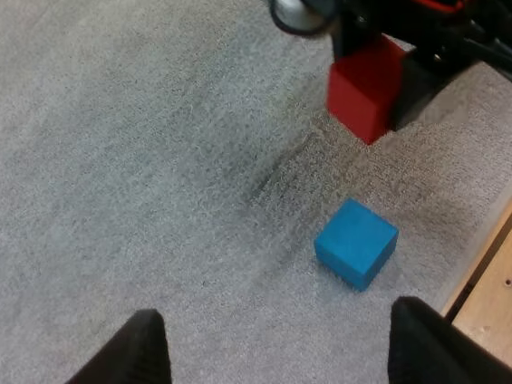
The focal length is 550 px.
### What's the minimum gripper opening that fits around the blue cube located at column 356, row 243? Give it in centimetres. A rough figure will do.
5

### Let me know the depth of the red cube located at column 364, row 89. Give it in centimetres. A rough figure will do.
30

